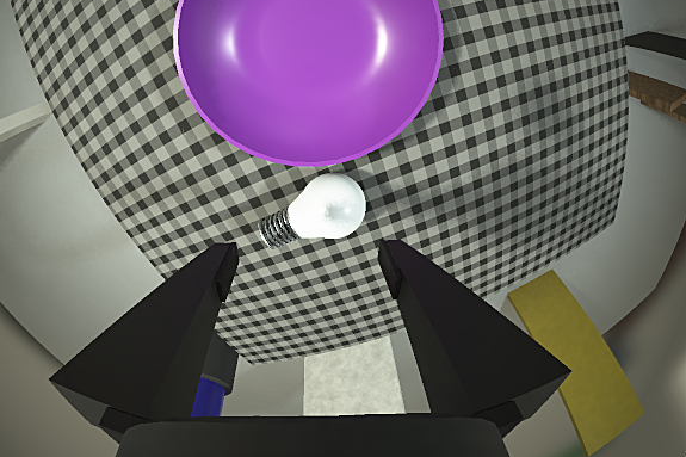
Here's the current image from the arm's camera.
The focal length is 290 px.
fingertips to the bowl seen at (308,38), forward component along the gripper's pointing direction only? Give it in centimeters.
~8.7 cm
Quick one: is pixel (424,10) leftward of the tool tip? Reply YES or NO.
NO
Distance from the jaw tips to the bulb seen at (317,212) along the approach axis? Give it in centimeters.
~6.2 cm
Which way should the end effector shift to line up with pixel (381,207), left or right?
right
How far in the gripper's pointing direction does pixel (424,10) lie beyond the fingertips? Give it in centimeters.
~5.9 cm
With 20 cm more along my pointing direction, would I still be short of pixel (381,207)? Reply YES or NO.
NO
